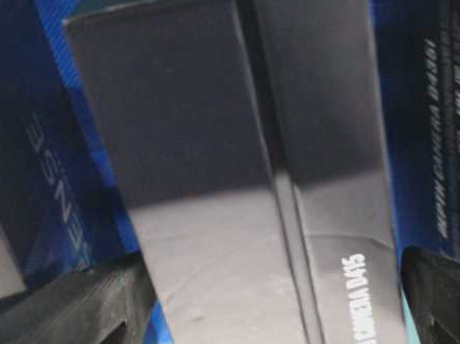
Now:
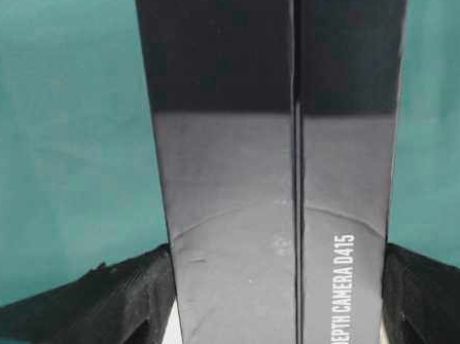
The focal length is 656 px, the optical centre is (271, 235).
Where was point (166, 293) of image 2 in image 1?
moved
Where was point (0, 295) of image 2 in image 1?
out of view
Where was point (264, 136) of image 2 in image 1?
out of view
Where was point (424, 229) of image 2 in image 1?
out of view
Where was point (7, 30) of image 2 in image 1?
out of view
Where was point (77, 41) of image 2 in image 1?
out of view
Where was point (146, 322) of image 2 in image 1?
on the gripper
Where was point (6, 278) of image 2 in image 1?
out of view
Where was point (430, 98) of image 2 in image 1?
out of view
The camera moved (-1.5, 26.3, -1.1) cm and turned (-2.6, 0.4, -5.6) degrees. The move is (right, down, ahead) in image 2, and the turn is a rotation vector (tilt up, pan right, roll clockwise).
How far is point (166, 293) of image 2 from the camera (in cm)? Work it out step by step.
Same point in image 1: it moved, so can't triangulate
Depth ≈ 17.1 cm
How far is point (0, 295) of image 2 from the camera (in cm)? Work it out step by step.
Same point in image 1: out of view, so can't triangulate
Depth ≈ 46.6 cm
